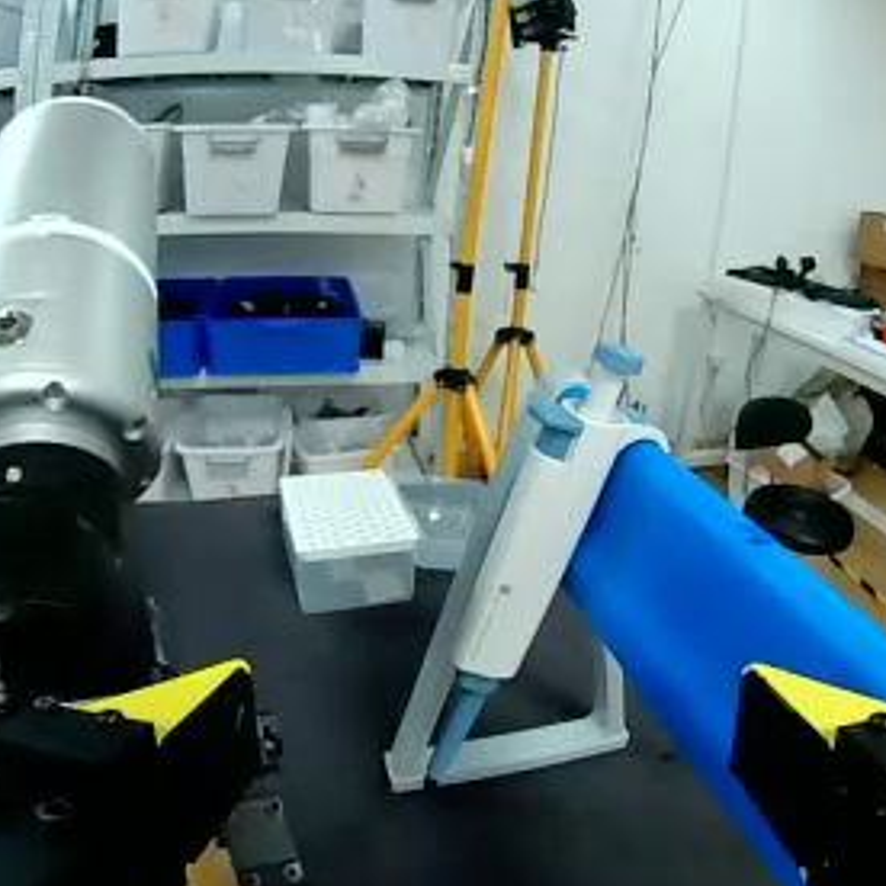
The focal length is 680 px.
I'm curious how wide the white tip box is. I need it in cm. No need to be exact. approx. 11 cm
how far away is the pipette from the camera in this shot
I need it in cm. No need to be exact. approx. 25 cm
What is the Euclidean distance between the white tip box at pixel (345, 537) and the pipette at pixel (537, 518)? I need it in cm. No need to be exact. approx. 33 cm
